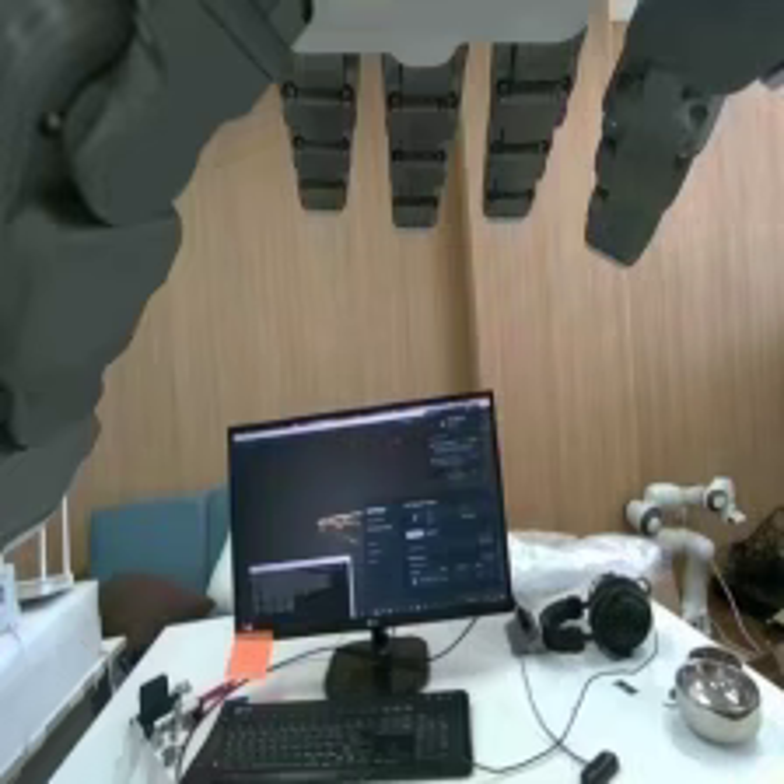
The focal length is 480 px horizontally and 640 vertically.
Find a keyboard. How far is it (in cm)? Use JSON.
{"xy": [421, 736], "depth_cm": 75.2}
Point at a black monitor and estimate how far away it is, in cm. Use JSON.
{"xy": [376, 519], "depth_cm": 94.7}
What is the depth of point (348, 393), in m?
2.681
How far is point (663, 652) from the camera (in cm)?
90.9
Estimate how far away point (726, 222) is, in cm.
282.7
